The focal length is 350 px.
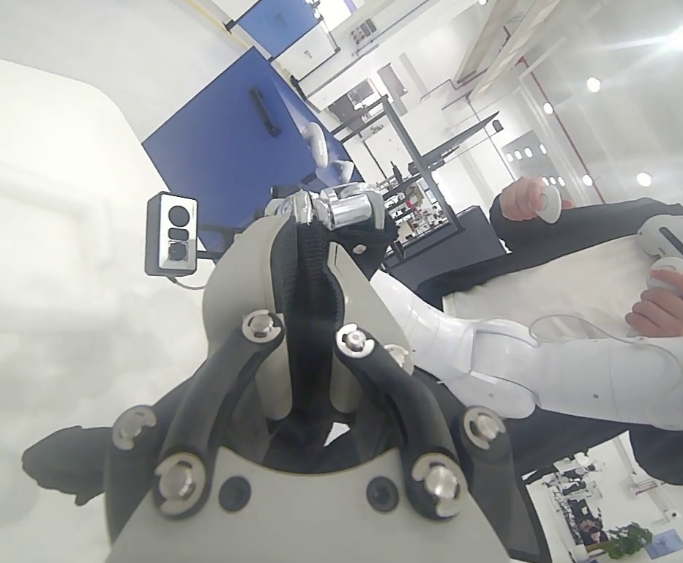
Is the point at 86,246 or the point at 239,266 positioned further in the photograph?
the point at 86,246

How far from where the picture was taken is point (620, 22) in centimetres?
435.8

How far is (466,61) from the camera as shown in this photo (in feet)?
20.328

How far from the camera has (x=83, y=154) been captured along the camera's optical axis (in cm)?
44.3

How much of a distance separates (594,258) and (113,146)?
838mm

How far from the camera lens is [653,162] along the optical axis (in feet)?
16.257

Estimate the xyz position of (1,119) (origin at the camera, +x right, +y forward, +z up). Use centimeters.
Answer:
(-39.9, 34.8, 18.7)

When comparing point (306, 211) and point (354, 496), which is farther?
point (306, 211)

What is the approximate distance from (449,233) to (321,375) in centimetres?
179.5

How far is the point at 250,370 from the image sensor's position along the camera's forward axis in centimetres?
8.5

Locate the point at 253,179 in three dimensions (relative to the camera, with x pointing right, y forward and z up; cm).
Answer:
(-20.8, 80.5, 24.2)

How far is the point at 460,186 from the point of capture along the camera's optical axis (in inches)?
239.66

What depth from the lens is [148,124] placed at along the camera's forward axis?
67.32 inches

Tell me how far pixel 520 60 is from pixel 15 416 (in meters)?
8.229

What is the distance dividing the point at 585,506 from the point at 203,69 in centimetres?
745.1

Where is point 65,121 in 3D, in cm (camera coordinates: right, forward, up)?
(-38.8, 43.4, 22.2)

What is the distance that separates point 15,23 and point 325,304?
1.977 meters

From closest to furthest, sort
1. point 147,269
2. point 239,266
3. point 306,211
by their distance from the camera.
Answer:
point 239,266, point 306,211, point 147,269

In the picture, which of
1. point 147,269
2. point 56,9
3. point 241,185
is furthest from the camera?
point 56,9

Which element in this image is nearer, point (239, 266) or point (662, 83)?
point (239, 266)

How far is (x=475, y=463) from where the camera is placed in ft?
0.243

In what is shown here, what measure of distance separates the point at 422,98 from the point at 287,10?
11.198ft

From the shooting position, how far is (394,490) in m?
0.066
